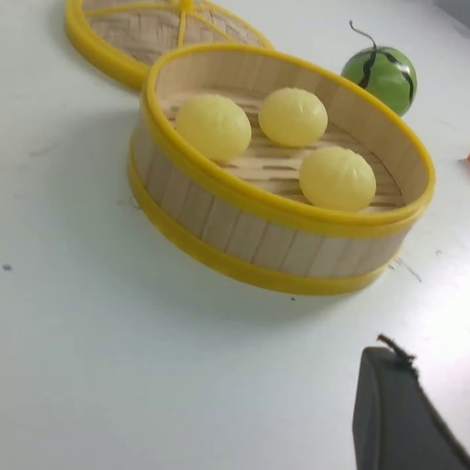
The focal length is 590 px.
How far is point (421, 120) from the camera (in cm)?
68.8
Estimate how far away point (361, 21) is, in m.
0.918
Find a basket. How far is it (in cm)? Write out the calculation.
Position in the image: (231, 211)
Edges: (139, 117), (411, 226)
Size in the image = sqrt((411 - 139)^2 + (226 - 117)^2) = 293 px
Physical size ≈ 19.5 cm
Distance = focal length * physical size / size in the image = 590 * 19.5 / 293 = 39.3 cm
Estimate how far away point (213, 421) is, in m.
0.303
